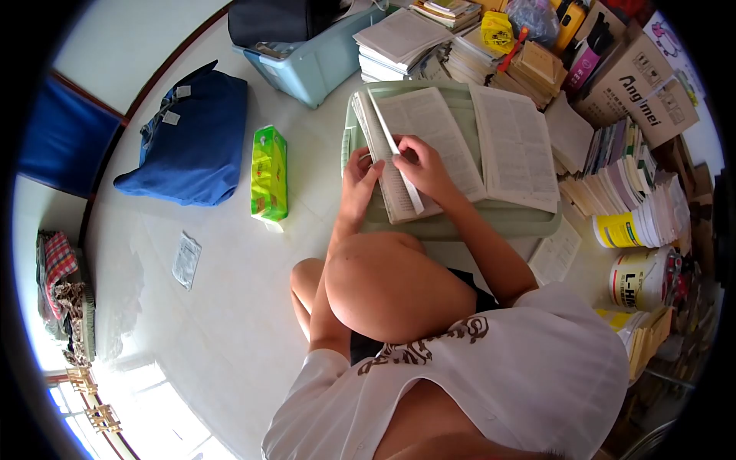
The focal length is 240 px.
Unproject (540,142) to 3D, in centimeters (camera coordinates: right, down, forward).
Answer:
(44.7, -23.2, 47.9)

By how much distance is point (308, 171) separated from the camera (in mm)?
897

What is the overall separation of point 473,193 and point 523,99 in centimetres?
37.5

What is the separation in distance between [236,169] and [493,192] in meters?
0.900

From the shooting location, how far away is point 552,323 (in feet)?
0.654

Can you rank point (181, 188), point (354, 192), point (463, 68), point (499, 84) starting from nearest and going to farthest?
point (354, 192)
point (181, 188)
point (499, 84)
point (463, 68)

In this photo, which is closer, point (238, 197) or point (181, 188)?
point (181, 188)

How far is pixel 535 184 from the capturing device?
0.454 metres

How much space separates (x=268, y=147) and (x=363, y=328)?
72.7 cm

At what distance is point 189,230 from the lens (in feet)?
2.922

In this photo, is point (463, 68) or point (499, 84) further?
point (463, 68)

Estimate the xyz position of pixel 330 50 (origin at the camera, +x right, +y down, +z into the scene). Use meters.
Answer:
(-0.156, -0.651, 0.667)

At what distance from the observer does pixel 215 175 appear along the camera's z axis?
0.748 m

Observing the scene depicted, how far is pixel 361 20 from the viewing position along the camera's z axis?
63.2 centimetres

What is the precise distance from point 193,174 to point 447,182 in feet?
2.692

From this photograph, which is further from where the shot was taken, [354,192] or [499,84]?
[499,84]

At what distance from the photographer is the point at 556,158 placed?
2.249 feet

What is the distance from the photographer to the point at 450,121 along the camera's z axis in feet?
1.530

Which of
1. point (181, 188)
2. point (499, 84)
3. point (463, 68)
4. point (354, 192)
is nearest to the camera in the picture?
point (354, 192)

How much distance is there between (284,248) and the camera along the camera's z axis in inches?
32.74

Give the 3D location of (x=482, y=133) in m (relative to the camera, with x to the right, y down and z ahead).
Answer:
(0.255, -0.222, 0.474)

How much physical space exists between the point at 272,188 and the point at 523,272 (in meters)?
0.755

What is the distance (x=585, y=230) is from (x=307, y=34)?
4.513ft
